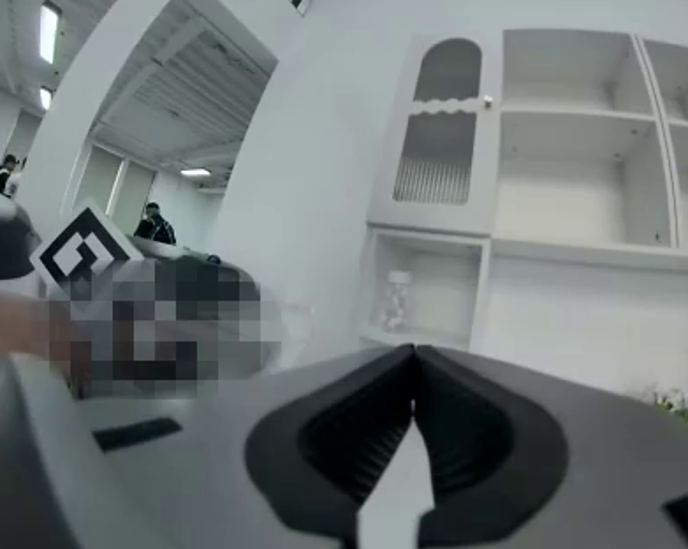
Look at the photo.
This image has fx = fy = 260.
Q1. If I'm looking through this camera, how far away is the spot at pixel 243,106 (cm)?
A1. 260 cm

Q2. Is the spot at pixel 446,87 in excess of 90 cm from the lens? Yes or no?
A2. no

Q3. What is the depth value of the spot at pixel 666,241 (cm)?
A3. 28 cm

